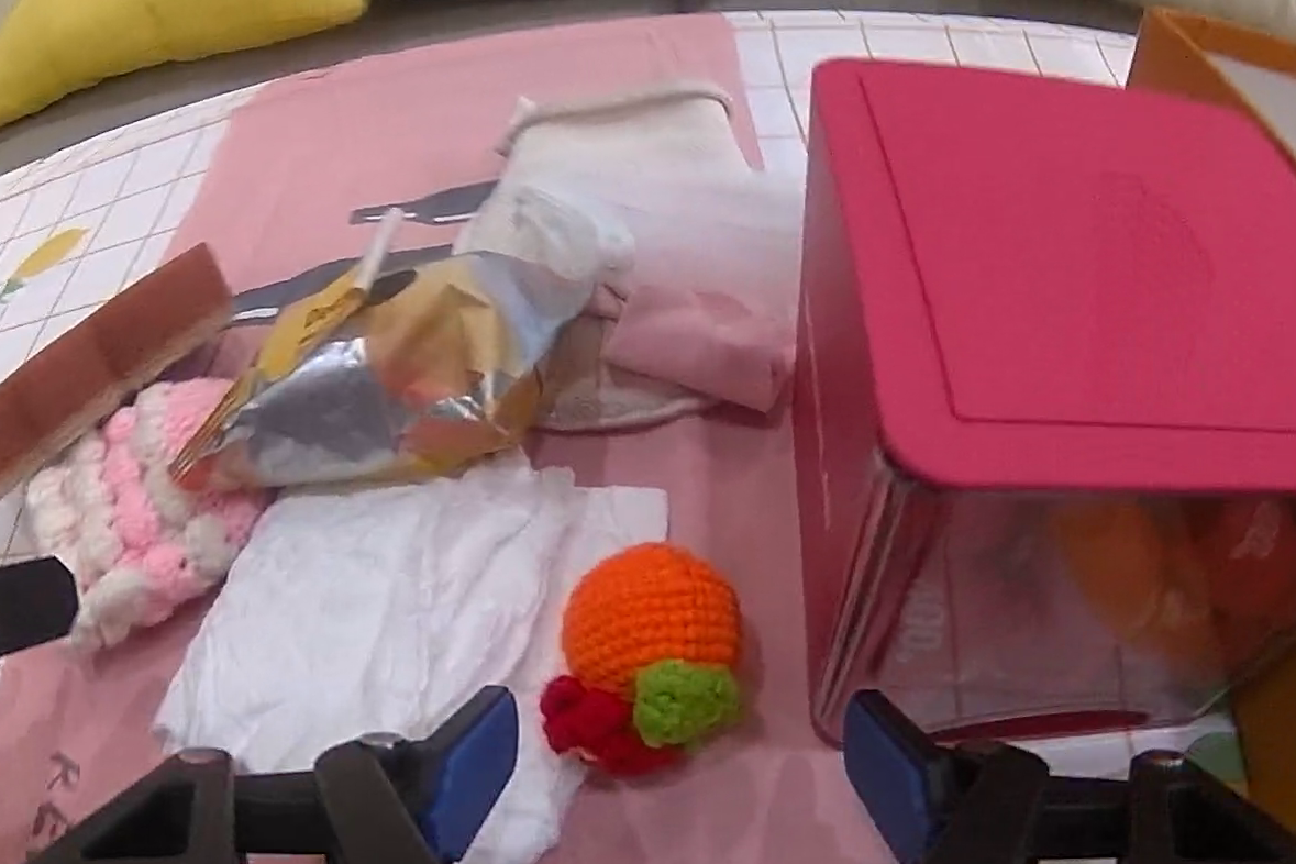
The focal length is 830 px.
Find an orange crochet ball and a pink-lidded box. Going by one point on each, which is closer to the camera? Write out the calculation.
Orange crochet ball: at (650, 605), depth ~ 17.6 cm
Pink-lidded box: at (1120, 417), depth ~ 10.6 cm
Compare the depths: 10.6 < 17.6
Answer: pink-lidded box
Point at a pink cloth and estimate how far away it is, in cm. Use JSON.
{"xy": [765, 813], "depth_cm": 19.1}
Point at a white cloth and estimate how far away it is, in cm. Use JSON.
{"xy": [368, 610], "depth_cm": 20.5}
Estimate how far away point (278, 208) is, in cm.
34.0
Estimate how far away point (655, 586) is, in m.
0.179
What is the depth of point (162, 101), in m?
0.457
